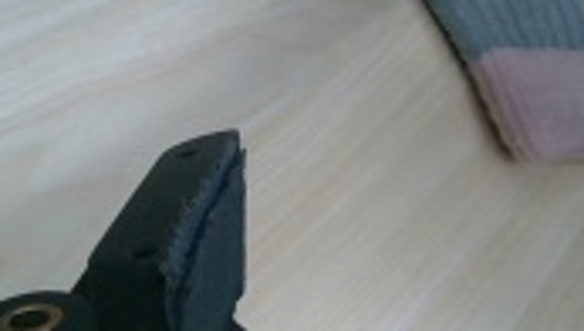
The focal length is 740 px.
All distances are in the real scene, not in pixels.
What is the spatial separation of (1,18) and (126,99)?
0.045 m

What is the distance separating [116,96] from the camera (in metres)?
0.242

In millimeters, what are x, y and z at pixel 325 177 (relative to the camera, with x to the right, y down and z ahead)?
(13, 4, 264)

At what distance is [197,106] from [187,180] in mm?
166

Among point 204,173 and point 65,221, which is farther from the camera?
point 65,221

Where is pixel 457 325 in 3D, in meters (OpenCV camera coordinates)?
(0.060, 0.058, 0.264)

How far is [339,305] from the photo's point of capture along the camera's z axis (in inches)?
9.73

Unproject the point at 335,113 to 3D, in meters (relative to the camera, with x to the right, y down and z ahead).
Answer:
(0.017, -0.020, 0.277)

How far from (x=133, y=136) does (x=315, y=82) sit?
2.94 inches

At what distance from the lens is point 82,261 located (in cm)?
21.8

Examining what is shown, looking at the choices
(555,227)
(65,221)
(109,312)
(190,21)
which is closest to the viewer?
(109,312)

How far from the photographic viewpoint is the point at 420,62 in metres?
0.306

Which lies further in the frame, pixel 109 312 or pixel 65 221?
pixel 65 221

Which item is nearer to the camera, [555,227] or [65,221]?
[65,221]

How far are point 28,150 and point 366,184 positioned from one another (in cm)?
11.6

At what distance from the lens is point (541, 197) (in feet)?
1.006

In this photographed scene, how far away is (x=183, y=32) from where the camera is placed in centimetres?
26.2

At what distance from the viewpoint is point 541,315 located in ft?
0.926

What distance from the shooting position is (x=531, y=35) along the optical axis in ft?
1.053

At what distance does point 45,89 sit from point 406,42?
5.80 inches

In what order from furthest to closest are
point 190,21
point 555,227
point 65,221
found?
point 555,227 → point 190,21 → point 65,221

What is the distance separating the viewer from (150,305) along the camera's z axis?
2.89 inches

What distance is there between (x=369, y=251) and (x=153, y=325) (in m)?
0.191
